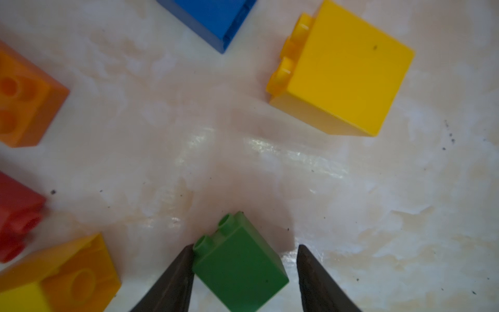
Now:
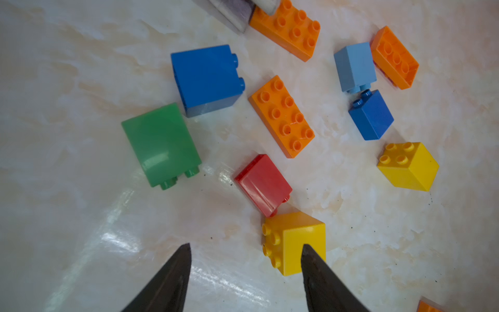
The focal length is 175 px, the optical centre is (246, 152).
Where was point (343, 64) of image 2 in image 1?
out of view
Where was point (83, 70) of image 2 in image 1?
out of view
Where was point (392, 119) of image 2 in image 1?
out of view
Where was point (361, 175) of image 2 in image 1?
[230, 132]
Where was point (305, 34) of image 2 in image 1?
out of view
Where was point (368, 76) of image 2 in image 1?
out of view
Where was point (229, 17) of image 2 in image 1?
out of view
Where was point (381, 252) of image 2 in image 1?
hidden
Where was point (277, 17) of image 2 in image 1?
out of view
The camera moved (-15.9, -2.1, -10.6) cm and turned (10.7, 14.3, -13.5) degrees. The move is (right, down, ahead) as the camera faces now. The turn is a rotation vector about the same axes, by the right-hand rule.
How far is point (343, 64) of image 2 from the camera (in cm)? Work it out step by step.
In image 1: out of view, so can't triangulate
Depth ~ 17.7 cm
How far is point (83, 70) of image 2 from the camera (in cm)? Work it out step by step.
In image 1: out of view, so can't triangulate
Depth ~ 11.8 cm
